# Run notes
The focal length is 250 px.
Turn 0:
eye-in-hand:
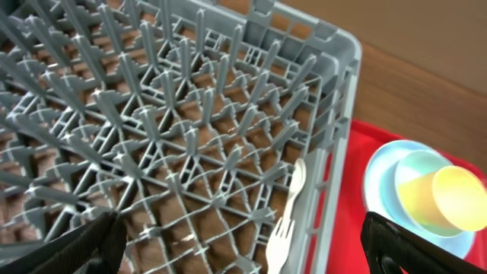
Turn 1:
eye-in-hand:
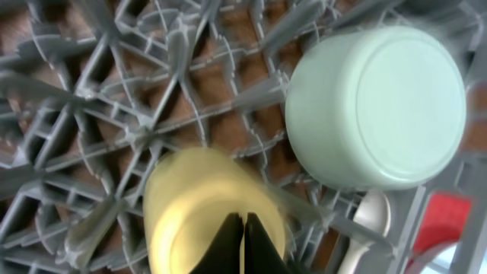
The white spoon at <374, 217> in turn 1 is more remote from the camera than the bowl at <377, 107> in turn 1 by 84 mm.
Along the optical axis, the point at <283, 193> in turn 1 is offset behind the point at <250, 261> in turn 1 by 159 mm.
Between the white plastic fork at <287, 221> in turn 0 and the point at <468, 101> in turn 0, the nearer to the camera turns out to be the white plastic fork at <287, 221> in turn 0.
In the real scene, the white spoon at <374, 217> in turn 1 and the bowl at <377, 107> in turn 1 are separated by 130 mm, point to point.
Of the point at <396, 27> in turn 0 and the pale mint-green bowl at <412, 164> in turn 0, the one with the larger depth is the point at <396, 27> in turn 0.
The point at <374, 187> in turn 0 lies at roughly 374 mm from the camera.
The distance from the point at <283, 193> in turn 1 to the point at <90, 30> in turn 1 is 196 mm.
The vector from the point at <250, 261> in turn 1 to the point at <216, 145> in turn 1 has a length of 150 mm.
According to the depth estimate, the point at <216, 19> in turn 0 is 394 mm from the camera.
